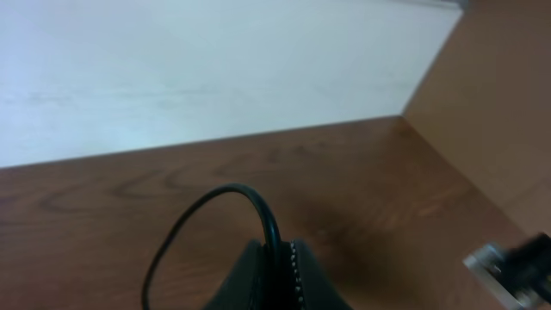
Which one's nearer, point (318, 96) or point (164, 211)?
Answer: point (164, 211)
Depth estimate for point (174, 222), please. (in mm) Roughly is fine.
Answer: 513mm
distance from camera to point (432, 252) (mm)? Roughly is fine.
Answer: 602mm
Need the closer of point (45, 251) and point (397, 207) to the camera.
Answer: point (45, 251)
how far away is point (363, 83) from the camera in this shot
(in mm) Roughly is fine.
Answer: 783mm
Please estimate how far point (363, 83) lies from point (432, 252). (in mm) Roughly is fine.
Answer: 459mm
